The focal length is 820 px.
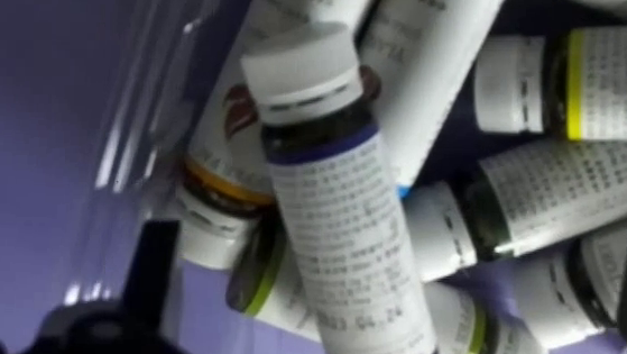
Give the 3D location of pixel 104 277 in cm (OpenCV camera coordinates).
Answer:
(-5.4, 2.6, 20.9)

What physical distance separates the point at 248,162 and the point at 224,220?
0.051 ft

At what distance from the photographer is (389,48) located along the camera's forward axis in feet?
0.569

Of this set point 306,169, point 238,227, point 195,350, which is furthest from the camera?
point 195,350

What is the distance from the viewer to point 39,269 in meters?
0.207

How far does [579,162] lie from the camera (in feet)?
0.612

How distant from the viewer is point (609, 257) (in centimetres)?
19.0

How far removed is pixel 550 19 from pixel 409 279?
2.75 inches

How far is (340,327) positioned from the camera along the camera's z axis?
0.168 metres

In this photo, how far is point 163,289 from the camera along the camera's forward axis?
128mm

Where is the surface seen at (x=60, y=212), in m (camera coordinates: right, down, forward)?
(-0.063, 0.009, 0.202)

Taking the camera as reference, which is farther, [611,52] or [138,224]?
[138,224]

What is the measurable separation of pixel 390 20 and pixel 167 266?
7.3 cm

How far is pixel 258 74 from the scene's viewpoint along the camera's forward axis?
0.154 m

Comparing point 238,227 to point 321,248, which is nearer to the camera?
point 321,248

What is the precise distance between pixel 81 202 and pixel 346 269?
0.076 m

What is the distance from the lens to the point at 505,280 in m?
0.209

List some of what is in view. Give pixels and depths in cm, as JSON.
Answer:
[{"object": "green-banded bottle", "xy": [468, 333], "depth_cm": 19.8}]
